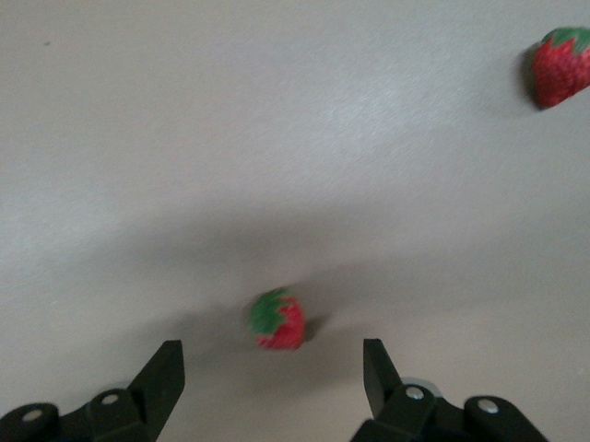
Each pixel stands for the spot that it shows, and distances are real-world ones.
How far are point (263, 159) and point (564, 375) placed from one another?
0.705 feet

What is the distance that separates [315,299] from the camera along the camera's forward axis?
0.677 ft

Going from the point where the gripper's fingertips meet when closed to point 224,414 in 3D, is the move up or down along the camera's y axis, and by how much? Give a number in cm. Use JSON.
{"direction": "down", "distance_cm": 5.9}

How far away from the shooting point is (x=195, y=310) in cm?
20.9

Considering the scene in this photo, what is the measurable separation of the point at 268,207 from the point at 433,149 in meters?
0.10

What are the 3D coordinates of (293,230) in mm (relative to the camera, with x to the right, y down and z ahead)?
(-2, 5, 201)

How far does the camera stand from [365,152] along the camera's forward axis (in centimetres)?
19.4

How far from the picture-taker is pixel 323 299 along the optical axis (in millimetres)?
206

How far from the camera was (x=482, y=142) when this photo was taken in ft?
0.63

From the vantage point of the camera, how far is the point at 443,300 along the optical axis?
0.20 metres

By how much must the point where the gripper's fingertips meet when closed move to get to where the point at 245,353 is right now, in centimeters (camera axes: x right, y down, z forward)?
(-2.0, 1.8, 4.8)

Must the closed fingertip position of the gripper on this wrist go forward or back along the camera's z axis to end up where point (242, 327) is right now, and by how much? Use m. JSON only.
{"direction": "forward", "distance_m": 0.046}

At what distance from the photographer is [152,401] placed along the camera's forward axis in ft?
0.39

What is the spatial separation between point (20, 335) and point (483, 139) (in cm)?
29.3

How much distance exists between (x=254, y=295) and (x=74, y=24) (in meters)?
0.18

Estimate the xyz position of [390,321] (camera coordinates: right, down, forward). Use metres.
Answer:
(0.054, 0.058, 0.206)

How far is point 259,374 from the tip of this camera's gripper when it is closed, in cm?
6.0

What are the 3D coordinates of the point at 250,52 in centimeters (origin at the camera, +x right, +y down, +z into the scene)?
(-2.5, -9.1, 18.9)

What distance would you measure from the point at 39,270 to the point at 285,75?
0.599ft

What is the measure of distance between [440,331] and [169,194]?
0.572 feet

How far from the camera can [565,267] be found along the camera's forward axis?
198 mm

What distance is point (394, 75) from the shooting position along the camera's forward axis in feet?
0.62

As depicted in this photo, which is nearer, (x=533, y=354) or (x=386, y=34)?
(x=386, y=34)
